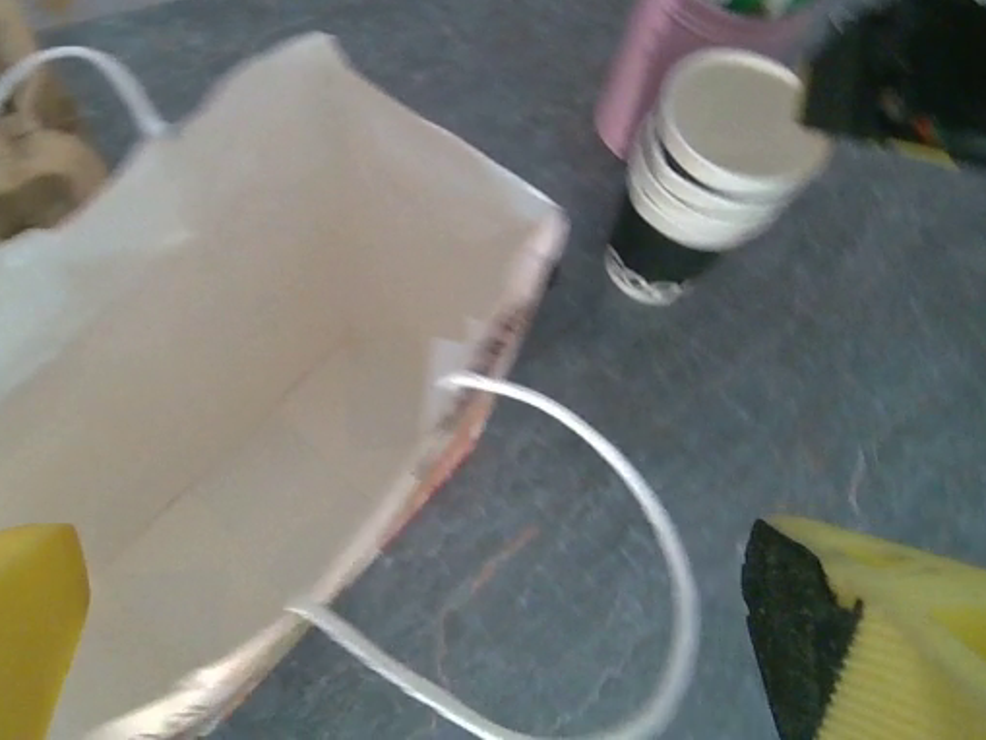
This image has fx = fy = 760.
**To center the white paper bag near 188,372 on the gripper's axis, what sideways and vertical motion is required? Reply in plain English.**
Move the gripper 10.2 cm to the left and 12.3 cm down.

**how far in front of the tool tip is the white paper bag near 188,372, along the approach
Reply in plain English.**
23.0 cm from the fingertips.

